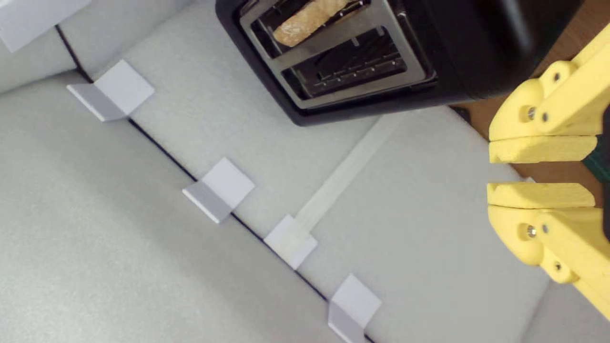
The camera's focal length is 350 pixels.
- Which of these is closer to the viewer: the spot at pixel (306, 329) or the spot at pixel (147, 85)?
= spot at pixel (306, 329)
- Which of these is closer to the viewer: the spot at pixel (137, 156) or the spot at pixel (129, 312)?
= spot at pixel (129, 312)
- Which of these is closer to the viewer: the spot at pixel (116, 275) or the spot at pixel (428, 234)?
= spot at pixel (116, 275)
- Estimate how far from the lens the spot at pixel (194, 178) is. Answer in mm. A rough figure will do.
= 560
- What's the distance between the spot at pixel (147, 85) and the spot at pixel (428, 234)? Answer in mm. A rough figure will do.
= 538
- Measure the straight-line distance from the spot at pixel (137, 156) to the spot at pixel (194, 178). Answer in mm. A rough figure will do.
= 91
